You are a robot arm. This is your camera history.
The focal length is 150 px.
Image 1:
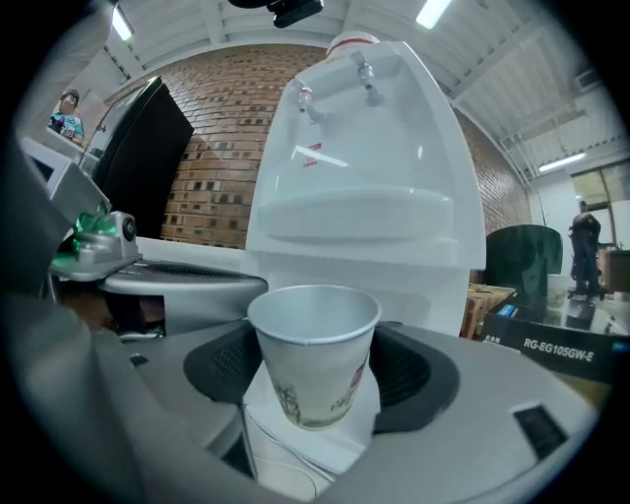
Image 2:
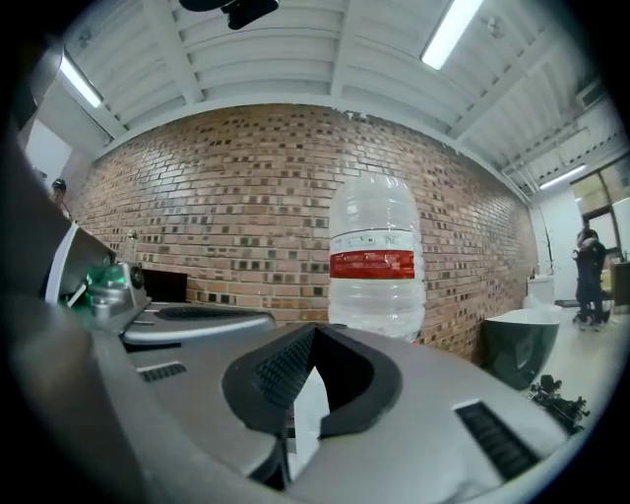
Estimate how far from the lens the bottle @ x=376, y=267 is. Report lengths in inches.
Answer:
10.5 inches.
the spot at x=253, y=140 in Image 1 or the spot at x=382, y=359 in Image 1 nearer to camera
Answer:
The spot at x=382, y=359 in Image 1.
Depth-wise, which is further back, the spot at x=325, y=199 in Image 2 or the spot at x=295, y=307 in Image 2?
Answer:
The spot at x=325, y=199 in Image 2.
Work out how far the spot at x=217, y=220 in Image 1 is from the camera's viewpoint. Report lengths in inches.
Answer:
24.0 inches.
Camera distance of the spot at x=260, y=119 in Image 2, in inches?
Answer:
35.3 inches.
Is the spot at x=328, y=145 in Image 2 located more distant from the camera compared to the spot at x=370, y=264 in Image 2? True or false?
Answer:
True.
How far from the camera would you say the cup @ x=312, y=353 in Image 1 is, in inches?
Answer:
2.0 inches.
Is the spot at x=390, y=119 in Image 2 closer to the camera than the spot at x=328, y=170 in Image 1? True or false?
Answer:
False.
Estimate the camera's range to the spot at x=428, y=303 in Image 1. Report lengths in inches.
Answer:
5.2 inches.
